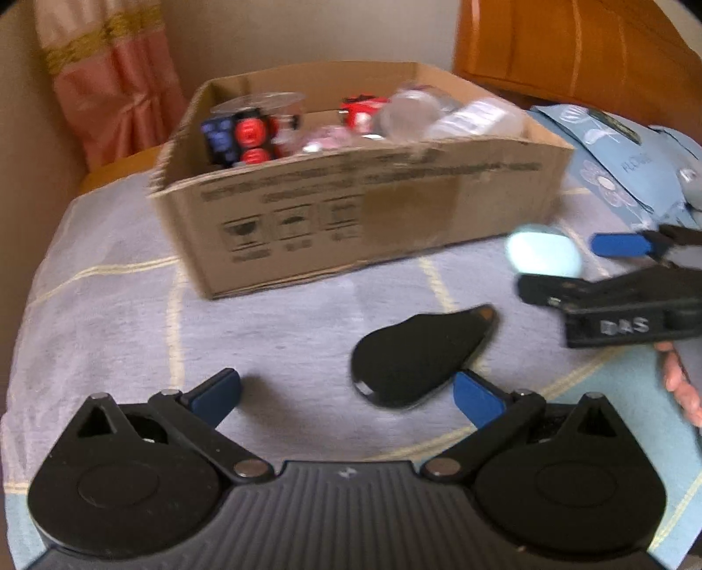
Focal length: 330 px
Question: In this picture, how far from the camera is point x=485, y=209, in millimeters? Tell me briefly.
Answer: Looks like 184 mm.

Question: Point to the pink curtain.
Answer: x=109, y=97

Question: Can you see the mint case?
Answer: yes

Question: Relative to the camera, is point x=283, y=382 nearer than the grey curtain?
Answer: I can't see the grey curtain here.

